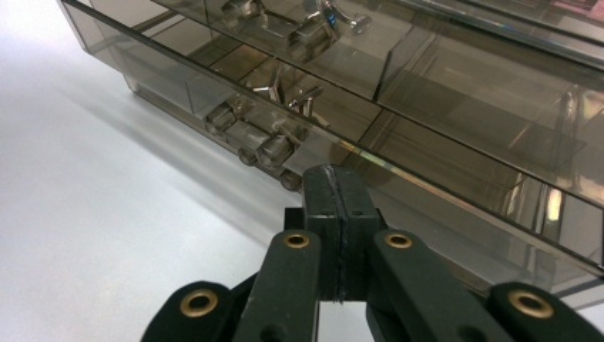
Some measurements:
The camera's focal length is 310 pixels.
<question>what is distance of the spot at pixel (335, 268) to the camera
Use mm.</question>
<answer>about 75 millimetres</answer>
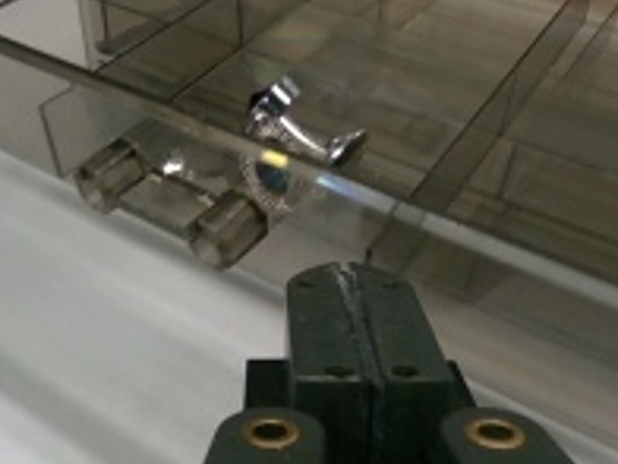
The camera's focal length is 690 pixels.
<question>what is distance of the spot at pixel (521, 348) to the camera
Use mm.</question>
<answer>about 91 millimetres</answer>
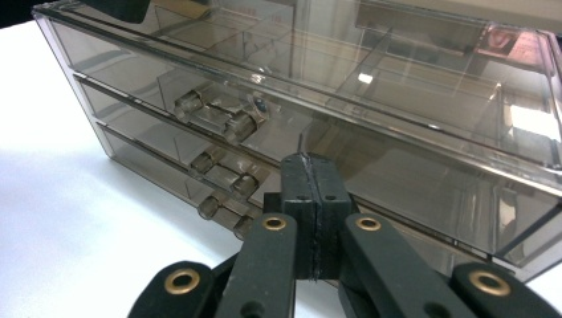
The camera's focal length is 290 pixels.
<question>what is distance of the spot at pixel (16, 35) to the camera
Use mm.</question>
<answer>about 360 millimetres</answer>
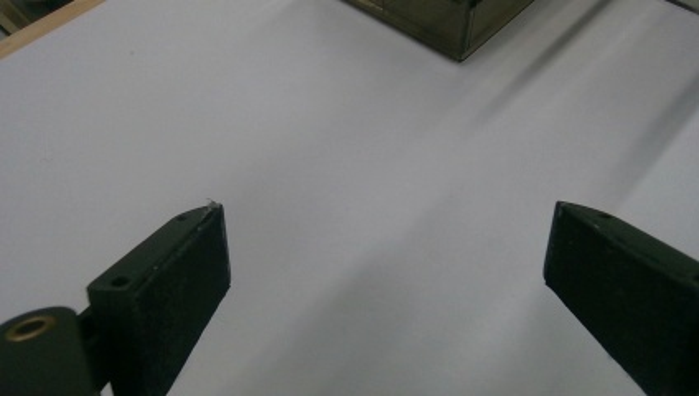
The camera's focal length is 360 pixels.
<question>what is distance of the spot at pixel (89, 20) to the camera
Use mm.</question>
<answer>about 275 millimetres</answer>
